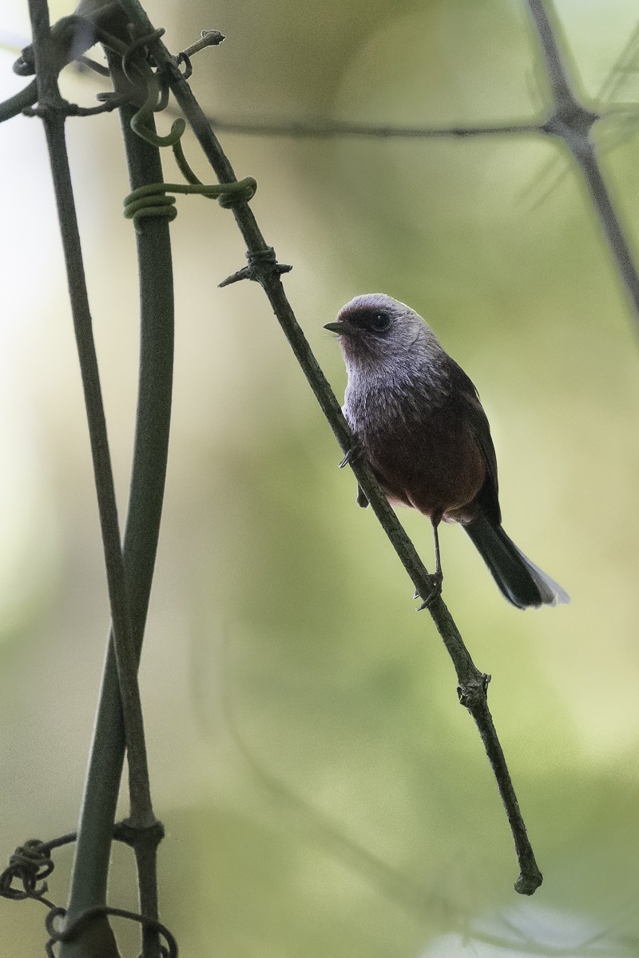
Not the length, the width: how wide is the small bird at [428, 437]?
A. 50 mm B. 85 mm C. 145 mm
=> A
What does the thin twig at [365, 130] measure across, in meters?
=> 0.005 m
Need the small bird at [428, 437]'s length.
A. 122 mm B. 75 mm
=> A
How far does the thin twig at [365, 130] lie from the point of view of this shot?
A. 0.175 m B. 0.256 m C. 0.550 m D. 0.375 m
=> C
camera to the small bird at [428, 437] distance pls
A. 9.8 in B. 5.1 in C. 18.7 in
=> C
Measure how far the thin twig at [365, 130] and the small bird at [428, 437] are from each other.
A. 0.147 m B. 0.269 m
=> A
